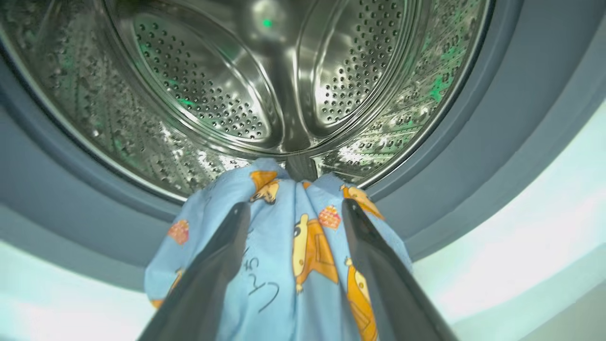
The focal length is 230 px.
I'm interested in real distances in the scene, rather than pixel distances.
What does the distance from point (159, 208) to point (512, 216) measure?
0.26 m

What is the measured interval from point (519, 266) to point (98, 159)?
334mm

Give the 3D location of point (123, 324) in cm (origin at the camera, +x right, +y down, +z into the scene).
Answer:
(-13.7, 12.4, 17.3)

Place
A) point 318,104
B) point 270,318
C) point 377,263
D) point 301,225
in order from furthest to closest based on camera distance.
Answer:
point 318,104
point 301,225
point 270,318
point 377,263

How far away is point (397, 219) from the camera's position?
166 millimetres

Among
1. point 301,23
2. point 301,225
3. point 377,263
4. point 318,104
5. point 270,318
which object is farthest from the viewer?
point 318,104

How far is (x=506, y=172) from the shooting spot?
119 mm

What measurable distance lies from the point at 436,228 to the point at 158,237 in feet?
0.64

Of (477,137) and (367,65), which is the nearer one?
(477,137)

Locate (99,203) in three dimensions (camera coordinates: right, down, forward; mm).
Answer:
(-141, 27, 159)

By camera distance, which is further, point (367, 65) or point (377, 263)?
point (367, 65)

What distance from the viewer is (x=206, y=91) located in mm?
452

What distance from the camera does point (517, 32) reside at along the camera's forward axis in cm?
10.7

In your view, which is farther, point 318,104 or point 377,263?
point 318,104

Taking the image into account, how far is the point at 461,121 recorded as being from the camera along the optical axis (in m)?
0.15

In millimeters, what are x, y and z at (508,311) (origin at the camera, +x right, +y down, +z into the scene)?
(175, 123, 184)

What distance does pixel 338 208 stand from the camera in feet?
0.56

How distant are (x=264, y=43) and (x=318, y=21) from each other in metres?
0.10

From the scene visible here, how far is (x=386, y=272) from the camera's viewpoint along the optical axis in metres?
0.07

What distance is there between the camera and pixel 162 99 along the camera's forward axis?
441 millimetres

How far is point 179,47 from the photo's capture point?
40.5 cm

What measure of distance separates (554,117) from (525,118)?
0.036 feet
